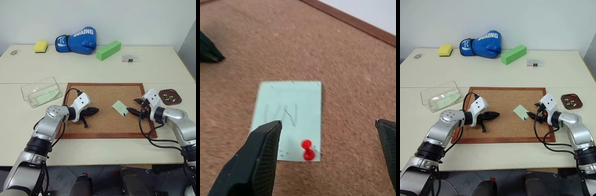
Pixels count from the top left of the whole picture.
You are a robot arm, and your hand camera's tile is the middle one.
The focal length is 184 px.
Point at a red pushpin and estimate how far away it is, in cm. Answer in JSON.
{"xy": [309, 150], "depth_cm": 11.9}
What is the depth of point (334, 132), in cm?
13.2
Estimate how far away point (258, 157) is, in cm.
6.7
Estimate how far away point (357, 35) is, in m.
0.21
